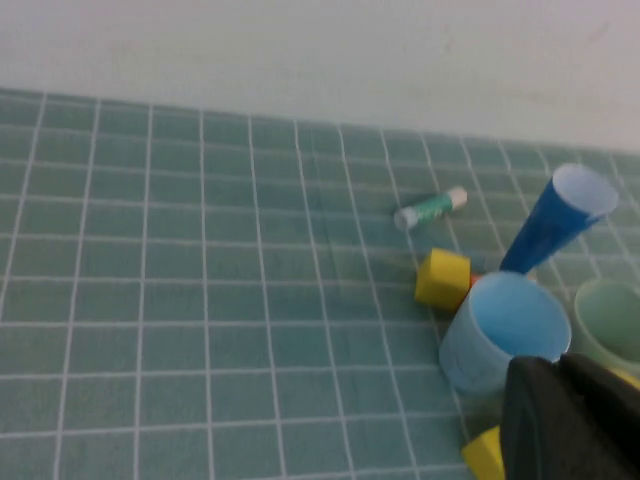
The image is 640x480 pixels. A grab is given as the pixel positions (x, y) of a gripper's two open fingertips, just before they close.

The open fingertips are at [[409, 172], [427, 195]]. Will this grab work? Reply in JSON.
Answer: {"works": false, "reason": "misses"}

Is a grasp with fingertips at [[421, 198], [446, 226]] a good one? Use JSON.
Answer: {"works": true}

